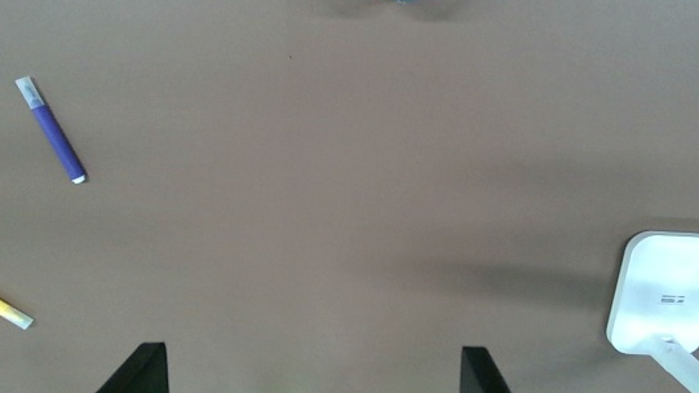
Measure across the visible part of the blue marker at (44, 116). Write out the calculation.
Real size ≈ 13.3 cm
Edge pixels: (23, 78), (81, 181)
Apparent size = √((81 − 23)² + (181 − 78)²) = 118 px
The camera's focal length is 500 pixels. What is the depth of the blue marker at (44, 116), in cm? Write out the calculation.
Depth = focal length × real size ÷ apparent size = 500 × 13.3 ÷ 118 = 56.4 cm
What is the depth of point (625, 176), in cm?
59.1
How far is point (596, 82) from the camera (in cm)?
56.2
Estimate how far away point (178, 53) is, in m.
0.560
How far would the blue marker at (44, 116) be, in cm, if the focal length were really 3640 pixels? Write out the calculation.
Depth = focal length × real size ÷ apparent size = 3640 × 13.3 ÷ 118 = 410.3 cm
